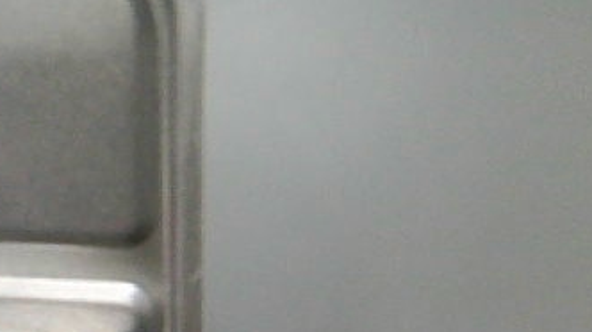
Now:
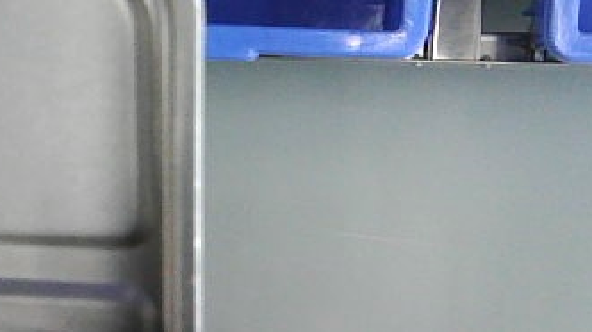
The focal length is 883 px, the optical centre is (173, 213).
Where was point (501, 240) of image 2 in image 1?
[494, 239]
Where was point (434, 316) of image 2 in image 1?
[427, 314]
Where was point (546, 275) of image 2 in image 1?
[537, 274]
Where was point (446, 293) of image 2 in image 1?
[440, 292]
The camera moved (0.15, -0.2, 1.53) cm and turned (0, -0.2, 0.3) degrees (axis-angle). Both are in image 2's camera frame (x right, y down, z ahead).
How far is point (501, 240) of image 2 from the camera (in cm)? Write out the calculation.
In image 1: (494, 239)
Lens distortion: small
With the camera's turn undone = (494, 239) rotated by (0, 0.2, -0.3) degrees = (498, 237)
Shift in x = 498 − 501 = -3 px, too small to triangulate
Estimated depth ≈ 90.1 cm
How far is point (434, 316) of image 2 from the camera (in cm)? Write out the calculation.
In image 1: (427, 314)
Lens distortion: small
With the camera's turn undone = (427, 314) rotated by (0, 0.2, -0.3) degrees = (431, 313)
Shift in x = 431 − 434 = -3 px, too small to triangulate
Estimated depth ≈ 91.8 cm
